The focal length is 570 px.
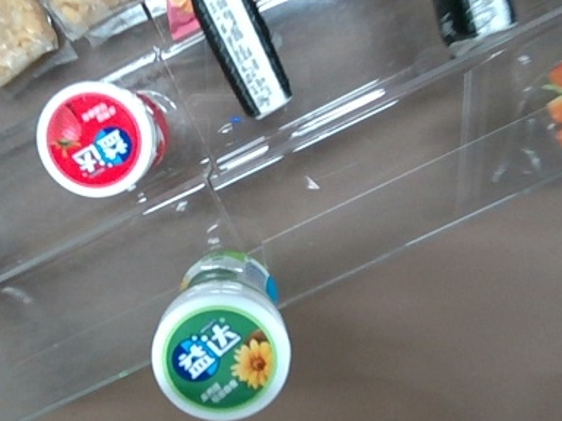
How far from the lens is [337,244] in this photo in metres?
0.450

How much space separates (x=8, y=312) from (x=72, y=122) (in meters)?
0.250

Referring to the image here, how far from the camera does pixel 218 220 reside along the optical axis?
1.441 feet

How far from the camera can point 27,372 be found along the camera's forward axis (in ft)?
1.476

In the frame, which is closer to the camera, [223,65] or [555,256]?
[223,65]

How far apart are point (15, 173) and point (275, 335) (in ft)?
0.983

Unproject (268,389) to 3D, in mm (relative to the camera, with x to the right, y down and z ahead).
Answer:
(-5, 72, 222)

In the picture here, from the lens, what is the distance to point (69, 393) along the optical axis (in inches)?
17.85

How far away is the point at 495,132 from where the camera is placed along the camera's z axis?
0.443 m

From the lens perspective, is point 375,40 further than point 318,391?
No

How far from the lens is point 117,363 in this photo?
453 millimetres

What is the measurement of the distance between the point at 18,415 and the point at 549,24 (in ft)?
1.557

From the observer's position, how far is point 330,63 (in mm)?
428

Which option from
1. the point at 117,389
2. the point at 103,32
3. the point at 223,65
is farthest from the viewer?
the point at 117,389

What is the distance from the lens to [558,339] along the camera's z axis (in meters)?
0.472

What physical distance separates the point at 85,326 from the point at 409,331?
264 millimetres

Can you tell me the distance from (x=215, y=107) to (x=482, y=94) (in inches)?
7.91

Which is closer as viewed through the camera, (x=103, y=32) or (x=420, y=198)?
(x=103, y=32)

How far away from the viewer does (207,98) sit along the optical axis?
16.70 inches

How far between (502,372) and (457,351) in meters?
0.043

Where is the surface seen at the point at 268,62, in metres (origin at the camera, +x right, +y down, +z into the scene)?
(-0.007, -0.075, 0.289)

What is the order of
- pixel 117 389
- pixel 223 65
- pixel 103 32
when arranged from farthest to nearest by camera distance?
pixel 117 389 > pixel 103 32 > pixel 223 65

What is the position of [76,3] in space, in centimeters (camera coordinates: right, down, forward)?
(-13.1, -13.3, 36.0)
